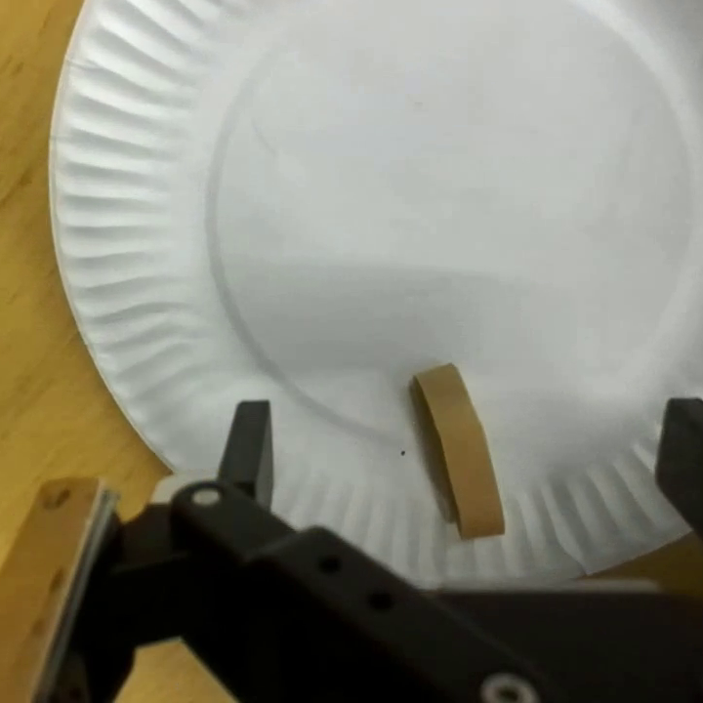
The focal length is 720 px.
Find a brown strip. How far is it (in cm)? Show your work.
Position in the image: (462, 449)
Edges: (433, 367), (489, 536)
Apparent size = sqrt((489 - 433)^2 + (536 - 367)^2) = 178 px
Real size: about 5.7 cm
Depth = focal length * real size / apparent size = 720 * 5.7 / 178 = 23.1 cm
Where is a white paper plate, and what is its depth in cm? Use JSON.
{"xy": [450, 176], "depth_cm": 19.9}
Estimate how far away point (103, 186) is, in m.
0.211
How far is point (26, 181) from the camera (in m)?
0.220
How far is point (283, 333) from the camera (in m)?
0.224
